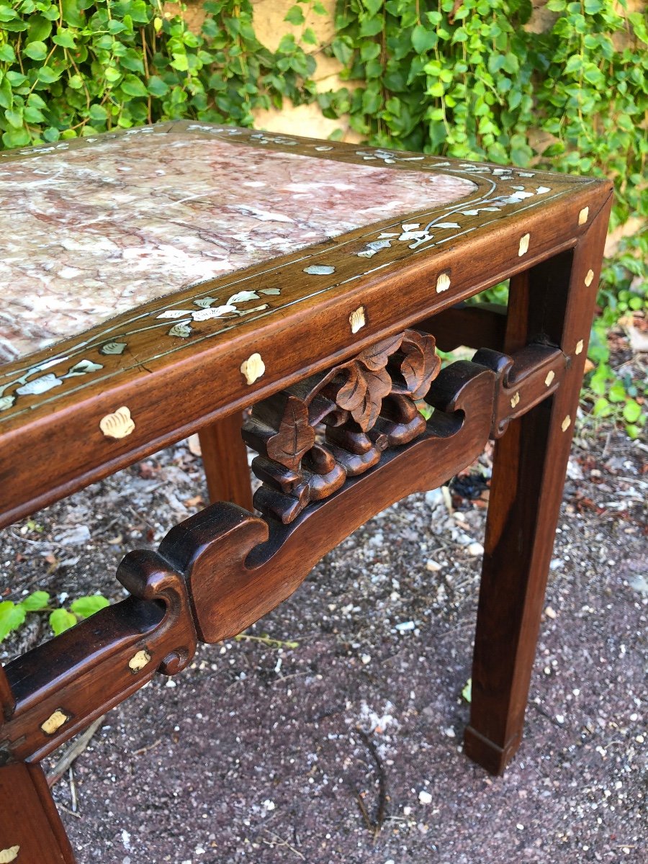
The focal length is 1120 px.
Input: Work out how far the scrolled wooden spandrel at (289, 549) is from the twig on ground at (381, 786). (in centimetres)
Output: 41
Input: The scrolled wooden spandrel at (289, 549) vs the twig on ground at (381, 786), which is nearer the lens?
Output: scrolled wooden spandrel
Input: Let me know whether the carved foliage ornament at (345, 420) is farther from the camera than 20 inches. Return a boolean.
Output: True
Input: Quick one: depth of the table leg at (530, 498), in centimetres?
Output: 81
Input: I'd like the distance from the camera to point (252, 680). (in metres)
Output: 1.07
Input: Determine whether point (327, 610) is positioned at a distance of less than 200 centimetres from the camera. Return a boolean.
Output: True
